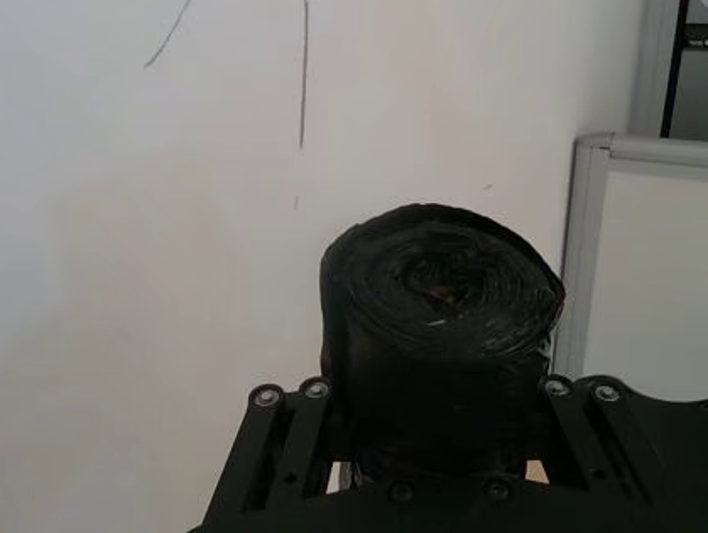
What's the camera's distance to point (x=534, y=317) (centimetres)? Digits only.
14.2
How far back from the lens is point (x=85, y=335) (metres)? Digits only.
0.214
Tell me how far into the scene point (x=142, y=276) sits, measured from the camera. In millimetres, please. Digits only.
224
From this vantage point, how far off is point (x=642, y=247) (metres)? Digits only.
0.595
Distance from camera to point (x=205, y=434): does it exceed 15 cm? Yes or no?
Yes
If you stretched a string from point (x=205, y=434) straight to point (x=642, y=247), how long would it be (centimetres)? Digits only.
46.5
